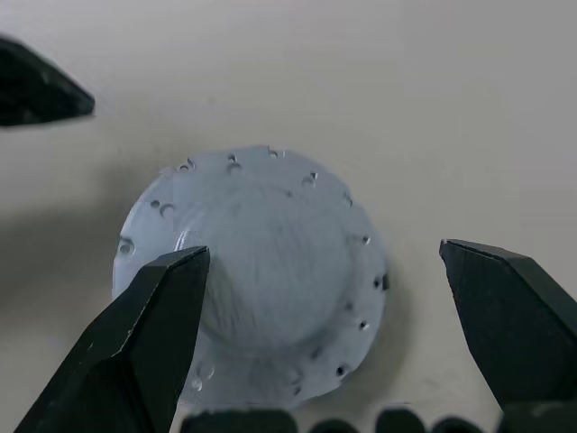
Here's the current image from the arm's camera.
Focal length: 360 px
Pixel (x=23, y=100) and the lid @ (x=257, y=271) are 10.6 cm apart.
Of pixel (x=197, y=303) and pixel (x=196, y=158), the shallower in depth is pixel (x=197, y=303).
The camera is separated from the lid @ (x=257, y=271) by 10.2 cm.
